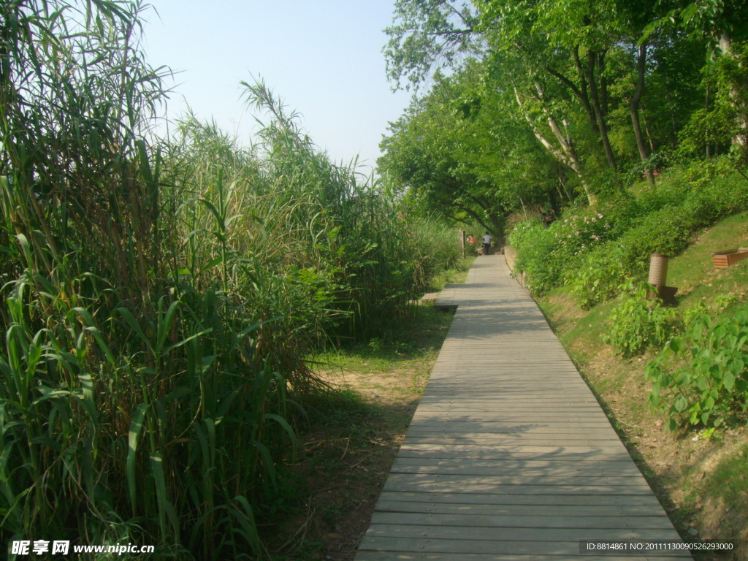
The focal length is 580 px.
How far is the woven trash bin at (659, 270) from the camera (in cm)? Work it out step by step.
Endpoints: (660, 253), (656, 286)
True size ≈ 39.9 cm
Size in pixels = √((660 − 656)² + (286 − 253)²) = 33 px
Distance = focal length × true size ÷ size in pixels = 580 × 39.9 ÷ 33 = 701.3 cm
